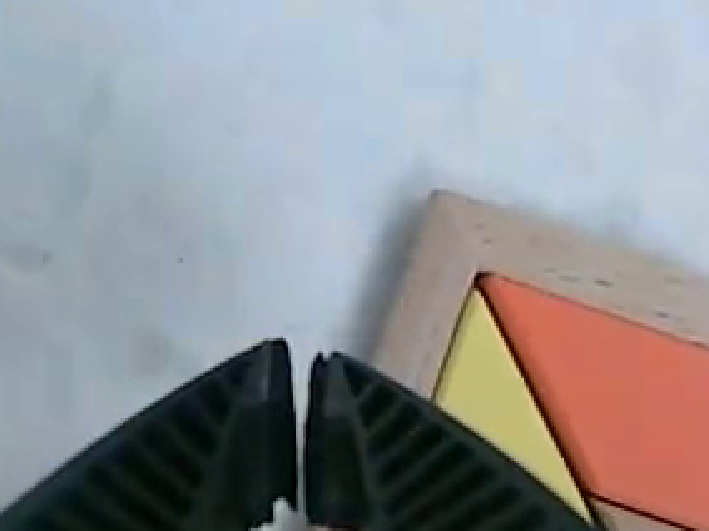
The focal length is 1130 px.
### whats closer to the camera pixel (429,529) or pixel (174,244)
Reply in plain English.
In the comparison between pixel (429,529) and pixel (174,244), the closer to the camera is pixel (429,529).

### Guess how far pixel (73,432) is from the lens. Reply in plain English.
Measured from the camera, pixel (73,432) is 181 mm away.

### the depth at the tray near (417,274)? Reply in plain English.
The distance between the lens and the tray near (417,274) is 174 mm.

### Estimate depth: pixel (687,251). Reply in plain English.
The z-distance from the camera to pixel (687,251) is 179 mm.

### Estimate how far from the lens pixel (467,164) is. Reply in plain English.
Pixel (467,164) appears at a camera distance of 181 mm.

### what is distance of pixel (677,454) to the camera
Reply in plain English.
Along the camera's viewing axis, pixel (677,454) is 170 mm out.

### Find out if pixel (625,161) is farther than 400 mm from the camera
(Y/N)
N.

